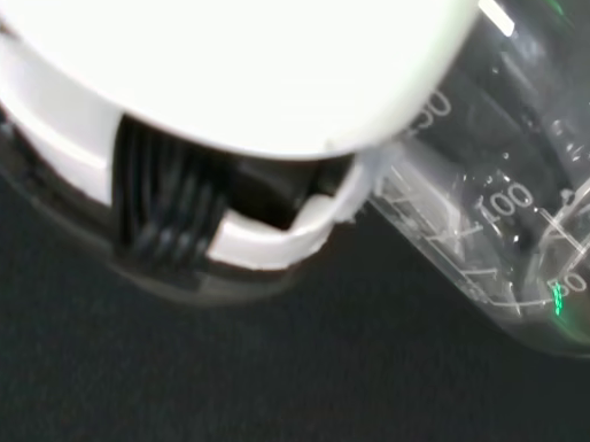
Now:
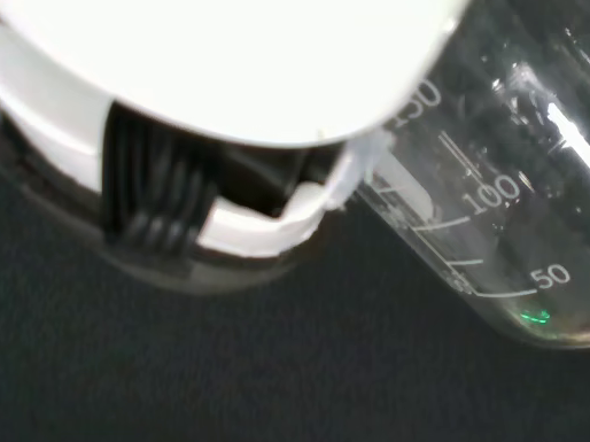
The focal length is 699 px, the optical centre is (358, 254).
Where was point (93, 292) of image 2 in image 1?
[137, 365]
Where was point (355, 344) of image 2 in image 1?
out of view
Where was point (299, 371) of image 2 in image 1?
out of view
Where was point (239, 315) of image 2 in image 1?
[291, 404]
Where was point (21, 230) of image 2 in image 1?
[71, 294]
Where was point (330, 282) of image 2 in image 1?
[397, 375]
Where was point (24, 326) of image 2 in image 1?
[65, 397]
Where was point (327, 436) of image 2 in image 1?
out of view
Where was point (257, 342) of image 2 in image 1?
[312, 440]
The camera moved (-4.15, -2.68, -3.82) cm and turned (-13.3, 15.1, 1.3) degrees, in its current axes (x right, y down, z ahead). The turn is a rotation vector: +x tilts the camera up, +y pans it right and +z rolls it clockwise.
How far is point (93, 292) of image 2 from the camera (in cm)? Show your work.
Same point in image 1: (137, 365)
Lens distortion: small
Without the rotation = (137, 365) rotated by (13.3, -15.1, -1.3) degrees = (-85, 212)
Disparity in x = -85 − 93 = -178 px
Pixels from centre = -85 − 358 = -443 px
Depth = (focal length × move right − pixels from centre × move ahead) ÷ disparity = (699 × (-4.15) − (-443) × (-3.82)) ÷ (-178) = (-2900.85 − 1692.26) ÷ (-178) = -4593.11 ÷ (-178) = 25.8 cm
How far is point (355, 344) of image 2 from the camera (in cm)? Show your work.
Same point in image 1: out of view, so can't triangulate
Depth by eye ≈ 30.5 cm
